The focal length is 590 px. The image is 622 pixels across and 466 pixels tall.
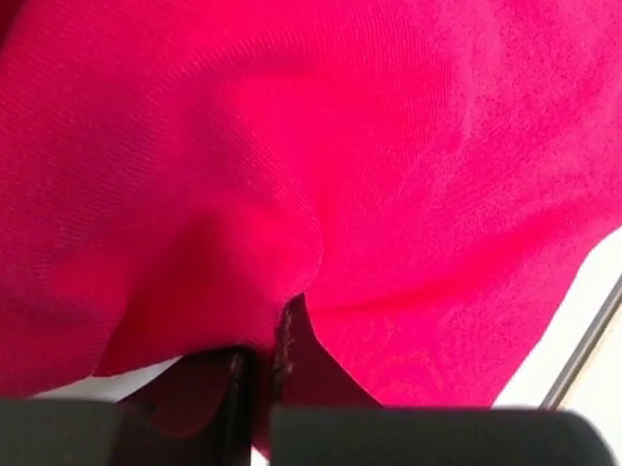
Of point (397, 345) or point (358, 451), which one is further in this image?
point (397, 345)

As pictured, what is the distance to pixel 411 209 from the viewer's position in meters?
0.149

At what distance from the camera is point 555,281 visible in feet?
0.672

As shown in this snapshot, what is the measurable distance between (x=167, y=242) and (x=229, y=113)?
0.081 feet

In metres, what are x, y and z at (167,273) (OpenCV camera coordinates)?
(-0.025, 0.007, 0.102)

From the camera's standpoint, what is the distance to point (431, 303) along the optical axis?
0.173 m

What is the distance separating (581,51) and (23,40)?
15.8 centimetres

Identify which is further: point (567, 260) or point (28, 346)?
point (567, 260)

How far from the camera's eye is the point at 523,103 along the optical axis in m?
0.165

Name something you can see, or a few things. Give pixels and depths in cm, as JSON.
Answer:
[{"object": "red t-shirt", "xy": [308, 107], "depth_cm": 11.1}]

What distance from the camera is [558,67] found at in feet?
0.562

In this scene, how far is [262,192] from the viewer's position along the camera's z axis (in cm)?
10.5

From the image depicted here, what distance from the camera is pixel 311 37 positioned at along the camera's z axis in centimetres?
10.2

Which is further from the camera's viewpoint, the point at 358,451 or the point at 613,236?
the point at 613,236

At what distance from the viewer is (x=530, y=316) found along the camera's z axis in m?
0.199

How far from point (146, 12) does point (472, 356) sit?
0.479 ft

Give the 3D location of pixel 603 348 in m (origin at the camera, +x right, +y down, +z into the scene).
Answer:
(0.176, 0.069, 0.354)

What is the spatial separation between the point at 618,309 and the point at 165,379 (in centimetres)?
33.7
